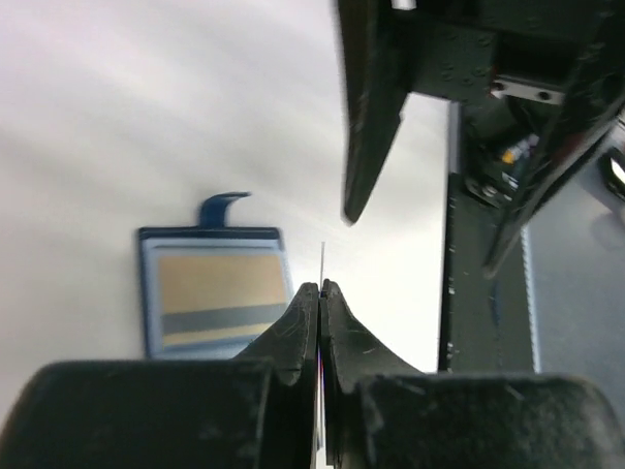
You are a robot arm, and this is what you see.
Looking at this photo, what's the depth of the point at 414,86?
Its depth is about 19.9 cm.
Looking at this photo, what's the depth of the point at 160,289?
Its depth is about 24.5 cm.
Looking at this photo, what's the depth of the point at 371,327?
Its depth is about 32.7 cm.
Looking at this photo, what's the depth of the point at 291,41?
Its depth is about 40.8 cm.
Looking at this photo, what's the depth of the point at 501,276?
Its depth is about 43.5 cm.
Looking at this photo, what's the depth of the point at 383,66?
Its depth is about 16.1 cm.
